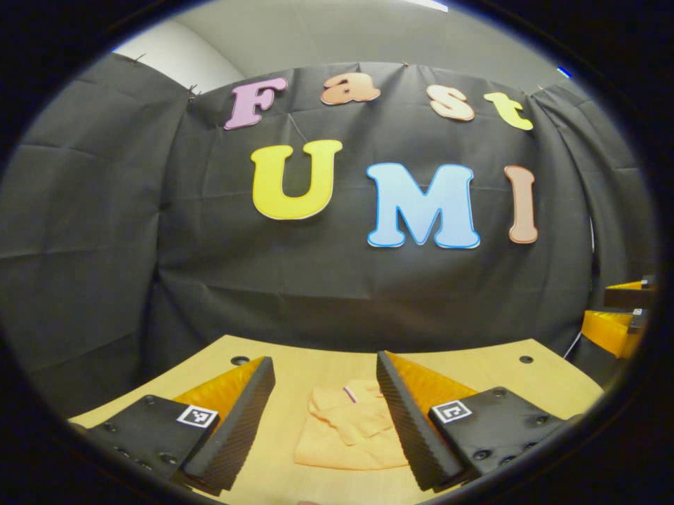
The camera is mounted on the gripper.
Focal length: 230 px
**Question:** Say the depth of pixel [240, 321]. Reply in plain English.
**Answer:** Along the camera's viewing axis, pixel [240, 321] is 73 centimeters out.

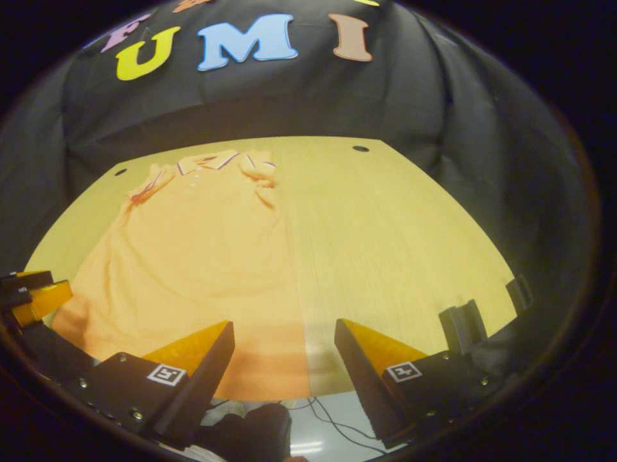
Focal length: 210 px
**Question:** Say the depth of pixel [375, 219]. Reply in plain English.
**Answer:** Along the camera's viewing axis, pixel [375, 219] is 33 centimeters out.

